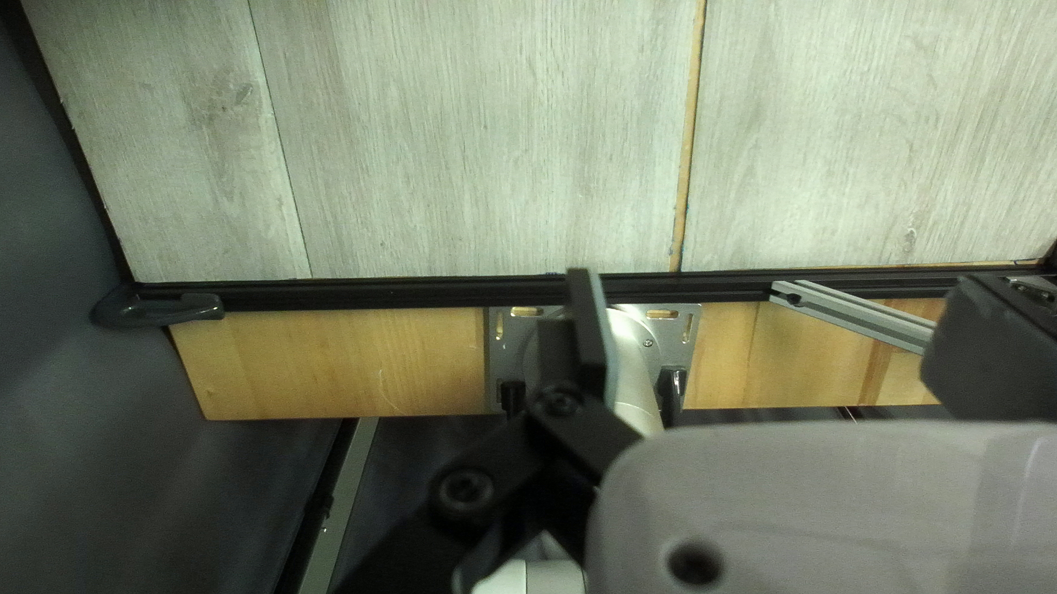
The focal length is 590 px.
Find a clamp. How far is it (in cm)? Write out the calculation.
Pixel: (177, 311)
Endpoints: (92, 310), (220, 299)
Size in the image = √((220 − 92)² + (310 − 299)²) = 128 px
True size ≈ 10.1 cm
Distance = focal length × true size ÷ size in the image = 590 × 10.1 ÷ 128 = 46.6 cm
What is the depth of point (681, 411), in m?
0.592
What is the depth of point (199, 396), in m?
0.579
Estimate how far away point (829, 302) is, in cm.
46.1
